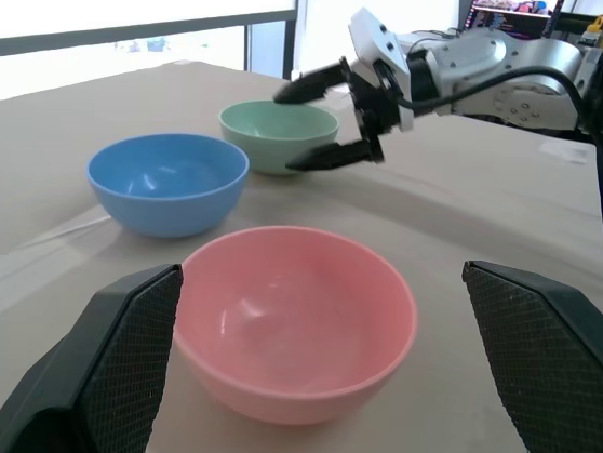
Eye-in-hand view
Prompt: Please report the distance between the lens and the spot at column 324, row 338. Answer in centimetres. No need to be exact. Format: JSON
Response: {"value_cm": 27}

Prompt: Depth-wise, which is further back, the spot at column 517, row 97 or the spot at column 487, row 224? Format: JSON
Response: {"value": "spot at column 487, row 224"}

Prompt: Camera-to-spot at column 122, row 352 range in centimetres? No need to be exact. Format: JSON
Response: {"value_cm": 7}

Prompt: Which is nearer to us in this shot, the spot at column 412, row 307 or the spot at column 249, row 276? Format: JSON
Response: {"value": "spot at column 412, row 307"}

Prompt: What is the depth value of the spot at column 530, row 220 in centimetres? No need to be exact. Format: JSON
Response: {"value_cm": 44}

Prompt: Straight-line distance, the spot at column 487, row 224 to the spot at column 249, row 276 in centimetres? No need to be exact. Format: JSON
Response: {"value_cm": 25}

